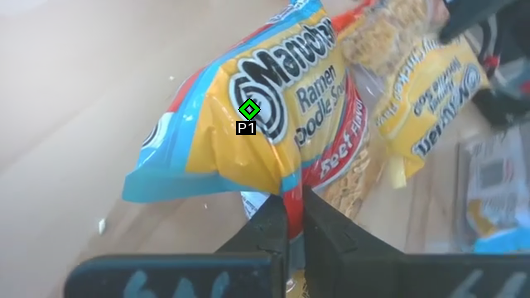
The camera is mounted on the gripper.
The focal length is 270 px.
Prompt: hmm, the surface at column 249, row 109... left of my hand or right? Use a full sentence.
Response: The surface at column 249, row 109 lies to the gripper's left.

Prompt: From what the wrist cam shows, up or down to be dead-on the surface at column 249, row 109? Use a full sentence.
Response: To be aimed dead at the surface at column 249, row 109, I should move in my camera view up.

